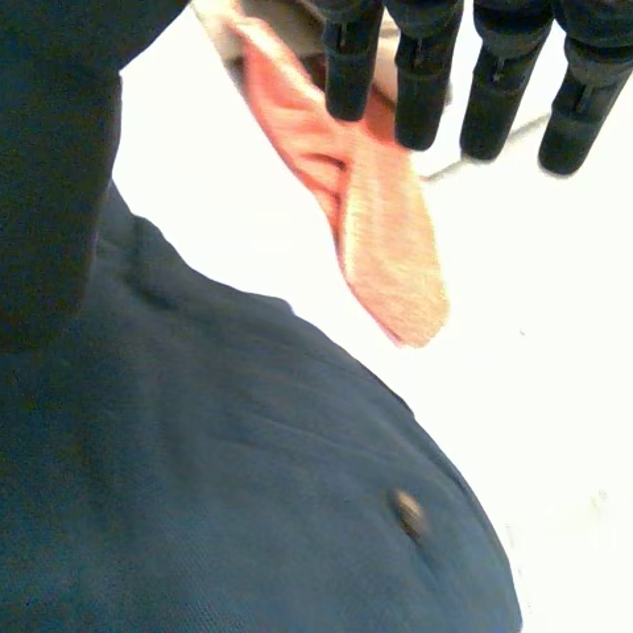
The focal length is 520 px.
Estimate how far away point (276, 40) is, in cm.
40.0
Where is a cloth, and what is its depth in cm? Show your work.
Location: (359, 174)
Endpoints: (285, 46), (441, 326)
Size in the image = sqrt((441 - 285)**2 + (326 - 46)**2) = 321 px
Real size ~ 27.0 cm
Distance from the camera = focal length * real size / size in the image = 520 * 27.0 / 321 = 43.7 cm
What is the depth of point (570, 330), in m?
0.679
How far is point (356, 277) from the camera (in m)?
0.446
